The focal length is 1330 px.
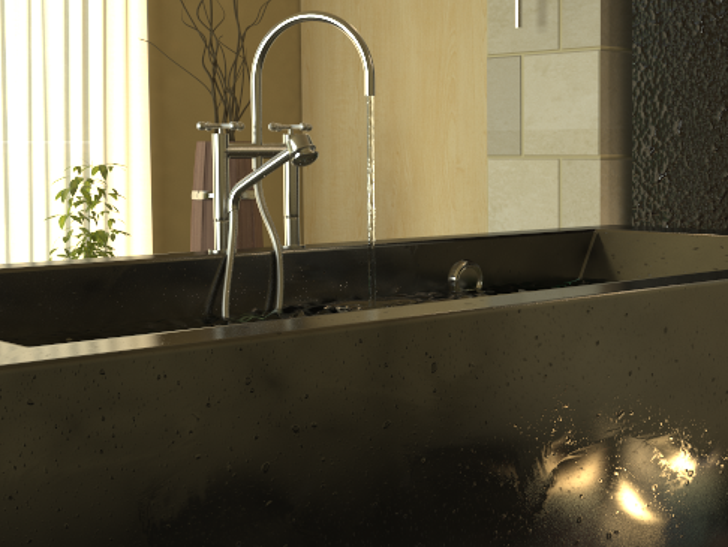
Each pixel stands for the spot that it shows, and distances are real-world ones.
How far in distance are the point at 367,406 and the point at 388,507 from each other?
0.12 metres

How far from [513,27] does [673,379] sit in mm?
2287

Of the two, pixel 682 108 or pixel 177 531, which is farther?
pixel 682 108

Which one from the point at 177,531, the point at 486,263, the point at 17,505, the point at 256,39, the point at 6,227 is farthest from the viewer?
the point at 256,39

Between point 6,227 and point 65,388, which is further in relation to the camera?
point 6,227

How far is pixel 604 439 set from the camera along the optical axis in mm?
1774

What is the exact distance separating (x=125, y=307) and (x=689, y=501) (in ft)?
3.49

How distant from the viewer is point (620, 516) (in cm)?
181

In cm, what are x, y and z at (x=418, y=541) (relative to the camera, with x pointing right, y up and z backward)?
(7, -32, -157)

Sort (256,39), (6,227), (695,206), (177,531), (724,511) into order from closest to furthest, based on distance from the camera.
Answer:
(177,531) < (724,511) < (695,206) < (6,227) < (256,39)

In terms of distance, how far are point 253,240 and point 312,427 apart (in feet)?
9.39

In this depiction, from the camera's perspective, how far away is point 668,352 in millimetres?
1851

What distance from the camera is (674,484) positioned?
1.88 metres

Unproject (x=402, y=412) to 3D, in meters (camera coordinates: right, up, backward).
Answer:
(0.04, -0.16, -1.54)

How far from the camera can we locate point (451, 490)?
1598 mm

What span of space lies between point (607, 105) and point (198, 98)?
1.87 meters

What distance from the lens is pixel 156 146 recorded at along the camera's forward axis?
4.96 m

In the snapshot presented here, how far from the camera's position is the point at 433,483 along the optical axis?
1.58 m

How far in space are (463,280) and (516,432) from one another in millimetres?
1267

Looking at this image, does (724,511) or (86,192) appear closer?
(724,511)

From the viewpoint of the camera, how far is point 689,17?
3.48 meters

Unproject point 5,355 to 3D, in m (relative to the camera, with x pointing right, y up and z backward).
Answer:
(-0.34, -0.08, -1.30)

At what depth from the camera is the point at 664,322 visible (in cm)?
184
